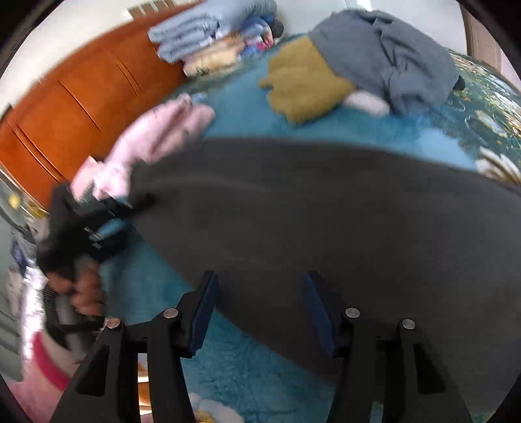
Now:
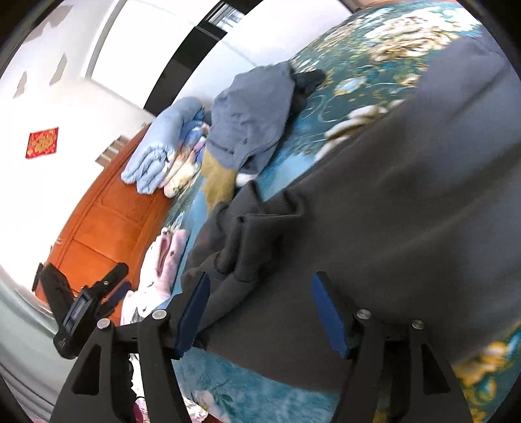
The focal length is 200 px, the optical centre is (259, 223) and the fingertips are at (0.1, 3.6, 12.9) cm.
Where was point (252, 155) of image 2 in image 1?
[417, 95]
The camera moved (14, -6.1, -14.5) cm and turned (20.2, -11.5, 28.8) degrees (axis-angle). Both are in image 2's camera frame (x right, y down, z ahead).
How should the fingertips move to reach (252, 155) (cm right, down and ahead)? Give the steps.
In image 1: (417, 95)
Lens distortion: too large to triangulate
Estimated depth: about 30.7 cm
Right of the camera: about -1.1 cm
Down from the camera: about -10.9 cm
From the fingertips = (right, down, depth) - fingertips = (-1.1, -10.9, 30.7) - (0.1, 3.6, 12.9) = (-1.2, -14.5, 17.8) cm
Is that point where the fingertips would close? no
